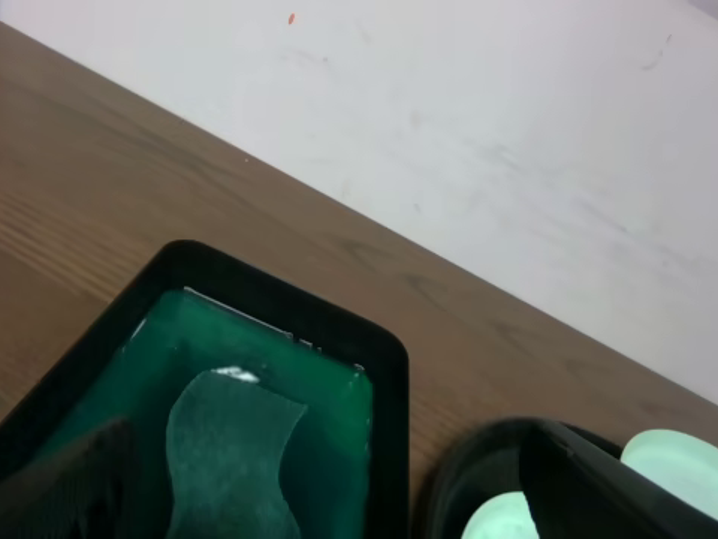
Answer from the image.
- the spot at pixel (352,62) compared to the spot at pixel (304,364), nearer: The spot at pixel (304,364)
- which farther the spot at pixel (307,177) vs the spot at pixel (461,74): The spot at pixel (307,177)
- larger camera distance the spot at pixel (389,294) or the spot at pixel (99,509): The spot at pixel (389,294)
